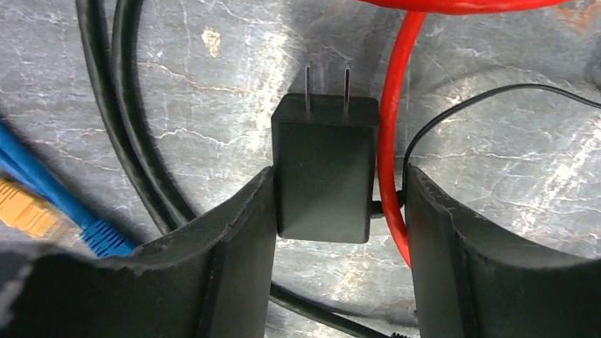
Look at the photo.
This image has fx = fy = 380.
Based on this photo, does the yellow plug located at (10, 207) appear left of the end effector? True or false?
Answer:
true
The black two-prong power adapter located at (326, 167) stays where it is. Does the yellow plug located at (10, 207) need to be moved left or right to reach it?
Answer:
right
